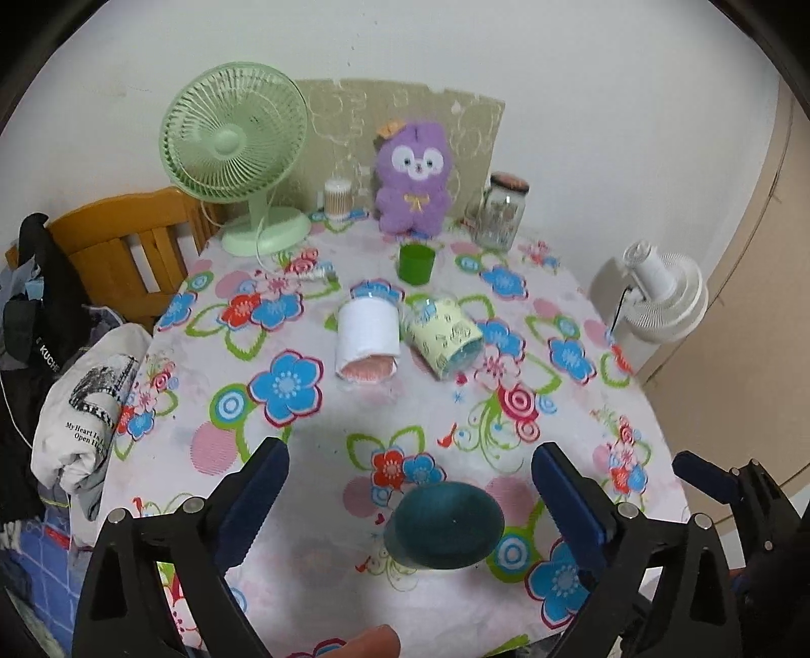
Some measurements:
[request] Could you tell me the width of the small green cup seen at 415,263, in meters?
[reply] About 0.052 meters across.
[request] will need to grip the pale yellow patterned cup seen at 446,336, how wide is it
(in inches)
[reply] I'd say 2.6 inches.
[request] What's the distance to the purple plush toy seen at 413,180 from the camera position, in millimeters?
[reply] Depth: 484 millimeters.
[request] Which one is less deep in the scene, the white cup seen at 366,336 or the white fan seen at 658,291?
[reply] The white cup is nearer the lens.
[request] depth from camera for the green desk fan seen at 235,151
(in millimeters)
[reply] That's 294 millimeters.
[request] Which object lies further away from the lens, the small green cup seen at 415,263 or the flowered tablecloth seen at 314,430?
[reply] Looks like the small green cup.
